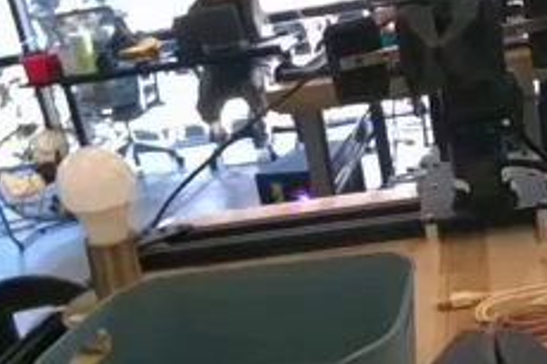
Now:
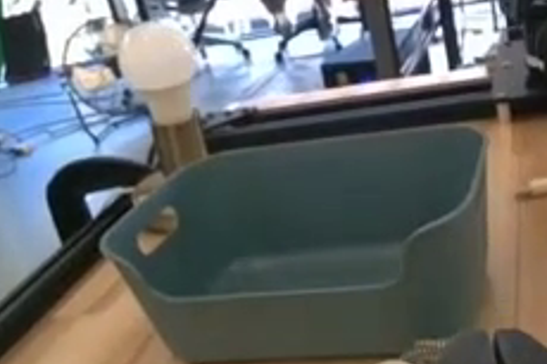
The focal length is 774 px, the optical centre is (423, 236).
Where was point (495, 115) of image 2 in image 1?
[424, 234]
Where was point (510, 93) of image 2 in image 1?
[437, 215]
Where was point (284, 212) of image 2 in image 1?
[218, 334]
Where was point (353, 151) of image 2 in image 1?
[286, 275]
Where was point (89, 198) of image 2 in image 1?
[17, 317]
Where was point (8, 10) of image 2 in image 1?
out of view
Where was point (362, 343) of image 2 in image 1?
out of view
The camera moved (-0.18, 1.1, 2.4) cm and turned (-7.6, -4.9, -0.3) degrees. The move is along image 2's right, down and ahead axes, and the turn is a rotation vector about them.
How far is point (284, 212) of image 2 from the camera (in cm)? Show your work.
Same point in image 1: (218, 334)
Lens distortion: small
Without the rotation = (218, 334) rotated by (7.6, 4.9, 0.3) degrees = (289, 229)
Parallax in y = 229 - 212 = 17 px
Pixels from centre = 229 - 236 = -7 px
Depth = (focal length · move down - pixels from centre · move ahead) / parallax = (774 · 1.1 - (-7) · 2.4) / 17 = (851.4 - (-16.8)) / 17 = 868.2 / 17 = 51.1 cm
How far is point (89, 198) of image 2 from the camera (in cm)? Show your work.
Same point in image 1: (17, 317)
Lens distortion: small
Without the rotation = (17, 317) rotated by (7.6, 4.9, 0.3) degrees = (100, 211)
Parallax in y = 211 - 198 = 13 px
Pixels from centre = 211 - 236 = -25 px
Depth = (focal length · move down - pixels from centre · move ahead) / parallax = (774 · 1.1 - (-25) · 2.4) / 13 = (851.4 - (-60)) / 13 = 911.4 / 13 = 70.1 cm
